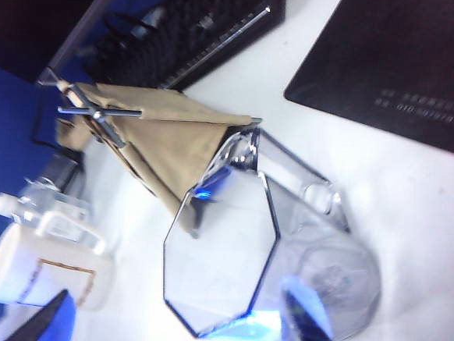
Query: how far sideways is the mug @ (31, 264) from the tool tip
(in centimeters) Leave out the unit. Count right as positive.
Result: -17.7
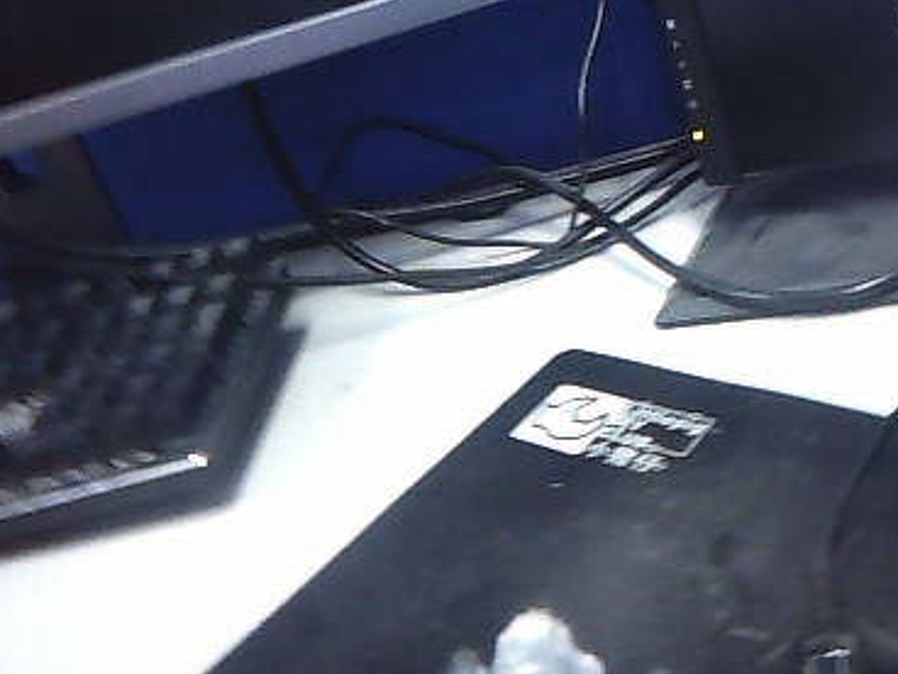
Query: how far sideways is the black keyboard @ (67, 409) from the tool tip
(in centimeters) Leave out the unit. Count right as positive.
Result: -20.4
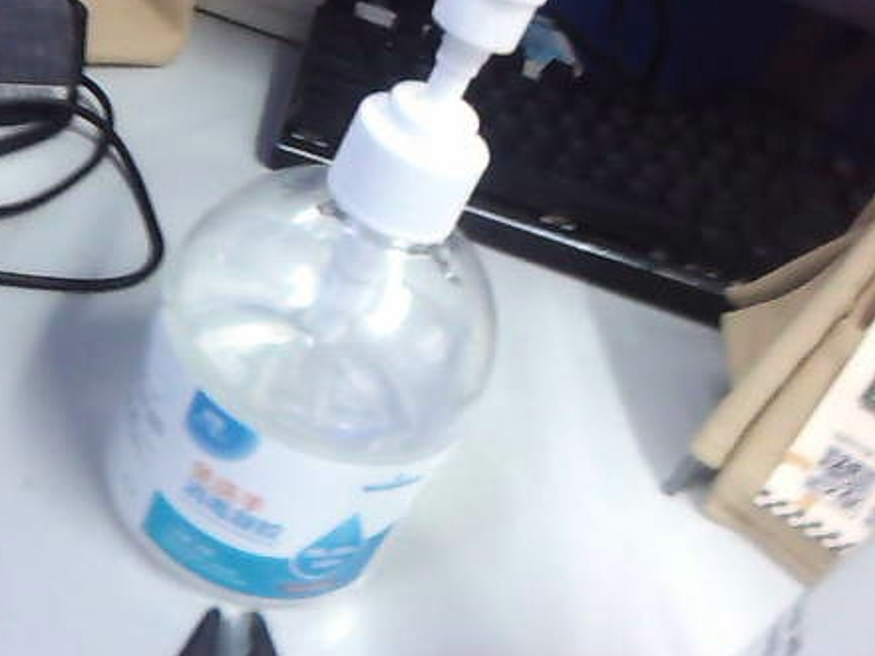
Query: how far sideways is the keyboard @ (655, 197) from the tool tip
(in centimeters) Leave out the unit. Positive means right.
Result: +16.2
